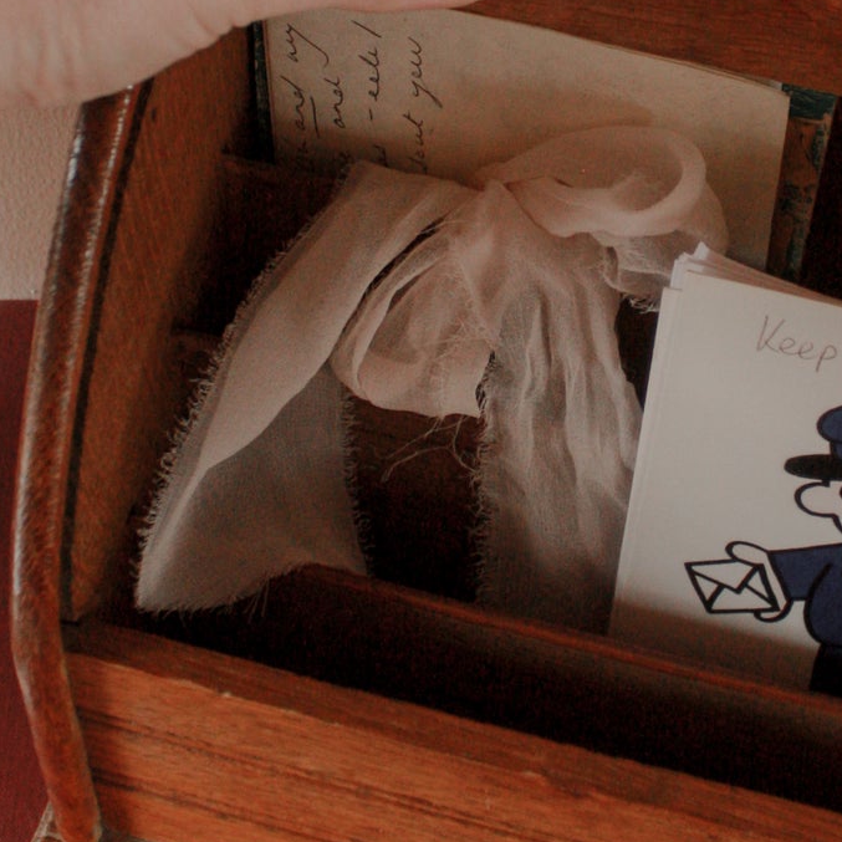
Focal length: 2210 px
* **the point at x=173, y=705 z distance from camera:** 14.5in
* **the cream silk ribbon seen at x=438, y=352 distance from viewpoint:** 15.6in
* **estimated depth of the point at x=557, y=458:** 16.1in
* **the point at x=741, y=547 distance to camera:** 15.6in
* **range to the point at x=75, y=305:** 13.7in
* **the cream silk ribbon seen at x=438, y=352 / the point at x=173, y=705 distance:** 3.0in
